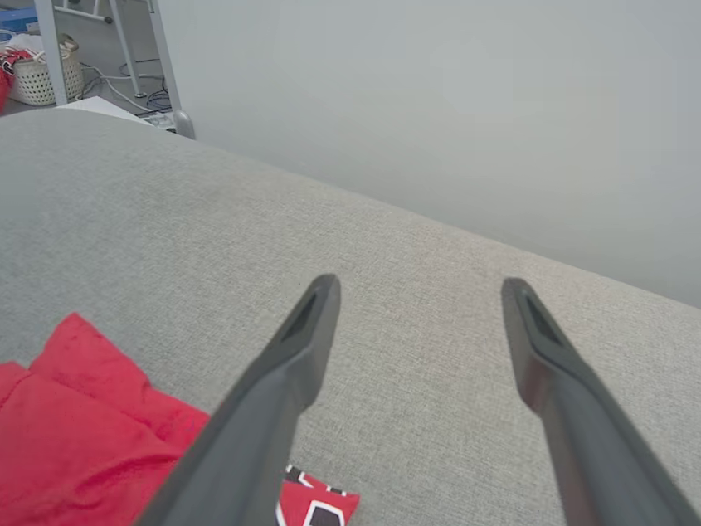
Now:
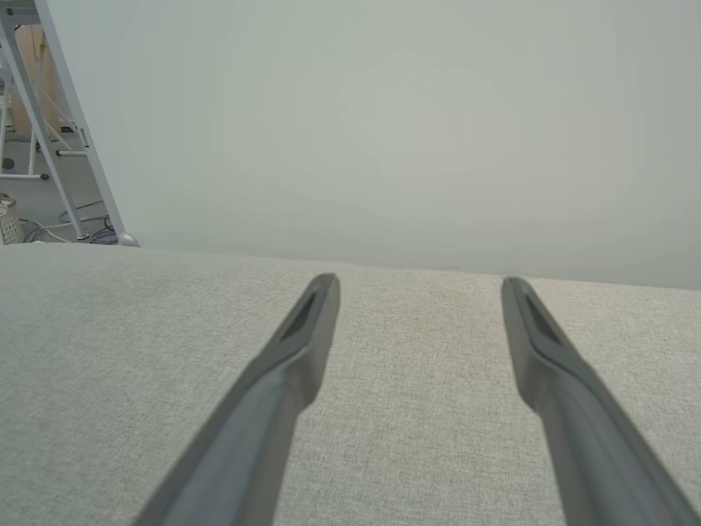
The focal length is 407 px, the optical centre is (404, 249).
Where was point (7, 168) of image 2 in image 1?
[73, 3]
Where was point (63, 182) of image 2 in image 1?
[125, 30]
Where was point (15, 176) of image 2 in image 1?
[80, 13]
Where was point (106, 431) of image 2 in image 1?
[147, 352]
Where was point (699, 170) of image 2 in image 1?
out of view
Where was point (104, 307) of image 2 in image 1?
[154, 211]
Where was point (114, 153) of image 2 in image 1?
[177, 25]
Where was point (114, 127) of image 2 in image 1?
out of view
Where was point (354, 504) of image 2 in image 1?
[361, 483]
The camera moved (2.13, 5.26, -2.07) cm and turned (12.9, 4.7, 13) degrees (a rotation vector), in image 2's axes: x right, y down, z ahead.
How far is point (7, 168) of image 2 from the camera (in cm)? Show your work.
In image 1: (73, 3)
Lens distortion: too large to triangulate
Depth by eye ≈ 209.1 cm
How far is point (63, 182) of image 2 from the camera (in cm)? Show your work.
In image 1: (125, 30)
Lens distortion: too large to triangulate
Depth by eye ≈ 134.5 cm
